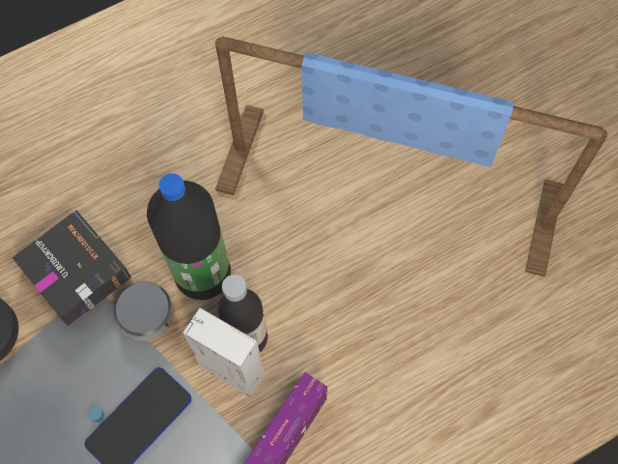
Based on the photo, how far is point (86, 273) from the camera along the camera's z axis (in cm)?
130.4

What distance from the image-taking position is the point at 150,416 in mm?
1259

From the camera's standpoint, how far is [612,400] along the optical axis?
1272 mm

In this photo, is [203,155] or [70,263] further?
[203,155]

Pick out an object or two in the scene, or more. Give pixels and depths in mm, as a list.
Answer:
- bottle [242, 309]: 1145 mm

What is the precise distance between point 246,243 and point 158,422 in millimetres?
304

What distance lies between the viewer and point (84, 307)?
1311mm

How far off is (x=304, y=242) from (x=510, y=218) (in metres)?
0.326

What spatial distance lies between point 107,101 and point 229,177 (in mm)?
258

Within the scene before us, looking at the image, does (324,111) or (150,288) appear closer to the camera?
(324,111)

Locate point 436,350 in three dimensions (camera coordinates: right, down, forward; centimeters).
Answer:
(19.0, 17.5, 130.4)

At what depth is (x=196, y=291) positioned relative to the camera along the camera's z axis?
1.302m

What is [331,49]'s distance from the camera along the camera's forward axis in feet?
4.956

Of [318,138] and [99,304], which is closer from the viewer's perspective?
[99,304]

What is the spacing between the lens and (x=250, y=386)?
123.5 cm

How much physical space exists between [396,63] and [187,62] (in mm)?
356

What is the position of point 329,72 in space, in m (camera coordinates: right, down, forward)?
(0.027, -0.205, 1.129)

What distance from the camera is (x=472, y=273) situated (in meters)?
1.350
